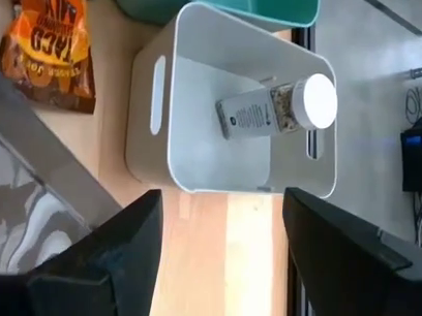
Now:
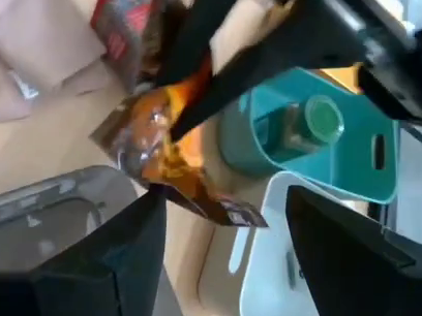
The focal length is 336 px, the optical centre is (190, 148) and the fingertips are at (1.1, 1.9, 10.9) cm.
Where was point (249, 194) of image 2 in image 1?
[158, 41]
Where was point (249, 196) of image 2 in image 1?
[158, 44]
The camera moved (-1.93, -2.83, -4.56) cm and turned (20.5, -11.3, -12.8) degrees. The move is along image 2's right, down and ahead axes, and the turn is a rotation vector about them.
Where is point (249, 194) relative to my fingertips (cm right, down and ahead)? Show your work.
Same point in image 1: (158, 41)
Lens distortion: small
With the camera's turn undone = (158, 41) rotated by (-20.5, 11.3, 12.8) degrees = (235, 167)
Disparity in y = 167 − 194 = -27 px
Pixels from centre = 167 − 148 = 19 px
Depth = (focal length × move down − pixels from centre × move ahead) ÷ disparity = (336 × (-2.83) − 19 × (-4.56)) ÷ (-27) = (-950.88 − (-86.64)) ÷ (-27) = -864.24 ÷ (-27) = 32.0 cm
Right of the camera = (x − centre x) × depth ÷ focal length = (249 − 190) × 32.0 ÷ 336 = 5.6 cm
Down from the camera = (y − centre y) × depth ÷ focal length = (194 − 148) × 32.0 ÷ 336 = 4.4 cm
Offset = (right, down, depth) − fingertips = (5.6, 4.4, 32.0) − (1.1, 1.9, 10.9) = (4.5, 2.5, 21.1) cm
Between the fingers? no
